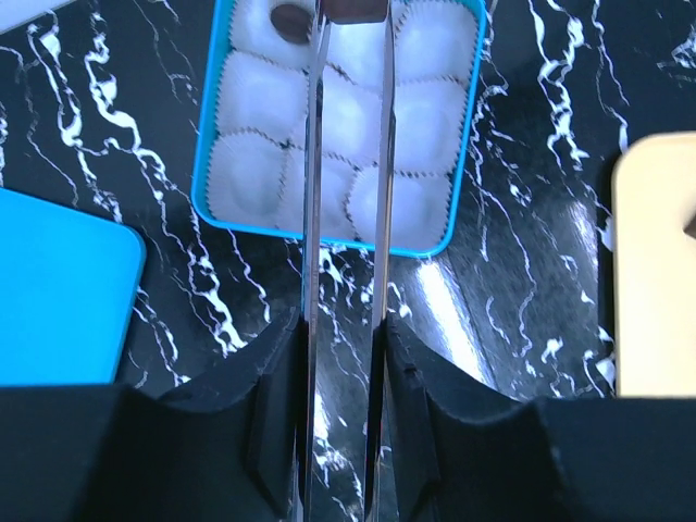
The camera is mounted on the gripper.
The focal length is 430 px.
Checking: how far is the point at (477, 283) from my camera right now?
34.6 cm
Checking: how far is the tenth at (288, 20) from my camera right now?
31.5 cm
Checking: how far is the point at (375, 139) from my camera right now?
31.9 cm
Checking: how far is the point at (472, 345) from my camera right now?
34.9 cm
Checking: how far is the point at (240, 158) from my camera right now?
31.8 cm
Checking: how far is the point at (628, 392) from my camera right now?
34.0 cm
